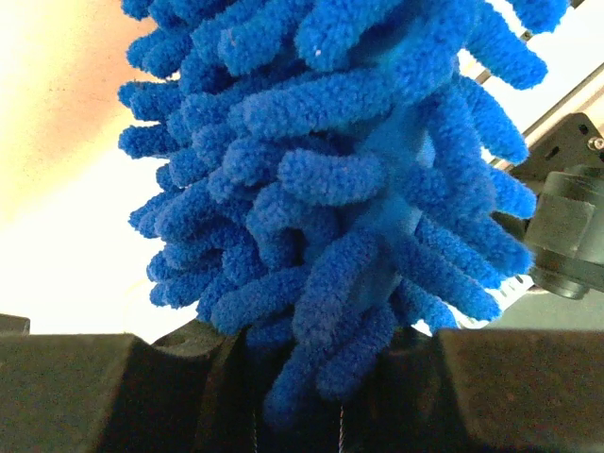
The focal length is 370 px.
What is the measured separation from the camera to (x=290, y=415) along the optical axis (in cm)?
7.6

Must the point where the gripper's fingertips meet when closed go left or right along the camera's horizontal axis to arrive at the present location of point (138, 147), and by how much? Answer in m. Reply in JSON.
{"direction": "left", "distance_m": 0.043}

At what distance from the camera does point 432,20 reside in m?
0.066

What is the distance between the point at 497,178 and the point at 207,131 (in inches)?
2.79

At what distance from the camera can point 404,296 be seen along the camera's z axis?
0.092 m

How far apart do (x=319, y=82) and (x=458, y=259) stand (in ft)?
0.174

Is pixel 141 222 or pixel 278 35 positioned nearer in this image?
pixel 278 35

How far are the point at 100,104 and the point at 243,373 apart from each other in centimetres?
33.1

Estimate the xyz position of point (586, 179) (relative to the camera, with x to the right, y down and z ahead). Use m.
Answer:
(0.184, -0.030, 0.237)

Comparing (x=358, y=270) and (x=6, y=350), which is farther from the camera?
(x=358, y=270)

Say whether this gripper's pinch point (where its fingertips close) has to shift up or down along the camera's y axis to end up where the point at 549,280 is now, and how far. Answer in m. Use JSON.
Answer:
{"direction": "down", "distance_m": 0.020}

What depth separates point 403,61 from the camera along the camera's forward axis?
0.216 ft

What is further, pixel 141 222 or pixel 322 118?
pixel 141 222

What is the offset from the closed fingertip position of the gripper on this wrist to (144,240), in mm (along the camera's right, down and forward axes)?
(-151, -4, 210)

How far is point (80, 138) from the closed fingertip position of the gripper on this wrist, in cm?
29.0

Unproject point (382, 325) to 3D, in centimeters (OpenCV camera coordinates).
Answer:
(1.7, 2.1, 8.0)

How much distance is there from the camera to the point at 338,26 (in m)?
0.065

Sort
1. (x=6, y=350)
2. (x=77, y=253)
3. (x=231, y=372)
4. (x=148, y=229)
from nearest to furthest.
(x=6, y=350) → (x=231, y=372) → (x=148, y=229) → (x=77, y=253)

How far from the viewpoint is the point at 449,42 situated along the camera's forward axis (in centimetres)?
6.6

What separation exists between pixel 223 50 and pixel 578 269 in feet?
0.871

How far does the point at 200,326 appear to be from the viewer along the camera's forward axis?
0.085 metres

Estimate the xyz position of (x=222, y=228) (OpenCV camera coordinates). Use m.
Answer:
(-0.020, 0.001, 0.091)

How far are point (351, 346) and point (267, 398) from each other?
22mm

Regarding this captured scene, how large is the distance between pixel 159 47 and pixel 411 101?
0.220ft

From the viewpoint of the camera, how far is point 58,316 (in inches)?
14.72

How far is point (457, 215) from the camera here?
0.073m

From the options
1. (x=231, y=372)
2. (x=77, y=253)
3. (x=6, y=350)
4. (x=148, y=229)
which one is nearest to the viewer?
(x=6, y=350)
